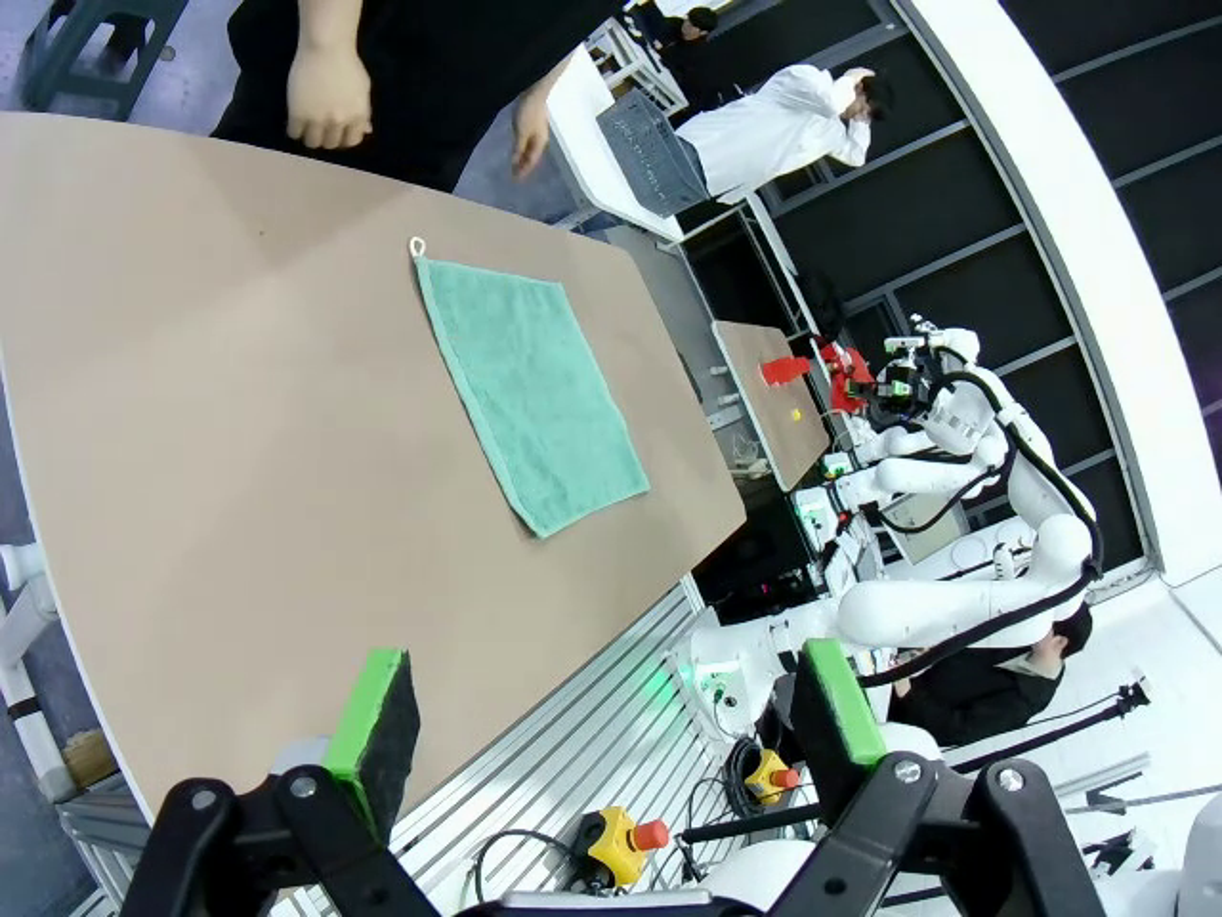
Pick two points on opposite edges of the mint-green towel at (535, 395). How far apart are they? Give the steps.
Physical size ~ 32.6 cm
Opposite edges: (478, 270), (589, 513)
Size in pixels = sqrt((589 - 478)**2 + (513 - 270)**2) = 267 px
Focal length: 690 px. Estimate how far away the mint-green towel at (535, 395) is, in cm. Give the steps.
Depth = focal length * physical size / size in pixels = 690 * 32.6 / 267 = 84.2 cm
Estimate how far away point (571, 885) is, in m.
0.736
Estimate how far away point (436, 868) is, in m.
0.592
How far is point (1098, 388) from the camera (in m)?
3.596
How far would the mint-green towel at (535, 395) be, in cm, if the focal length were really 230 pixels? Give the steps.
Depth = focal length * physical size / size in pixels = 230 * 32.6 / 267 = 28.1 cm
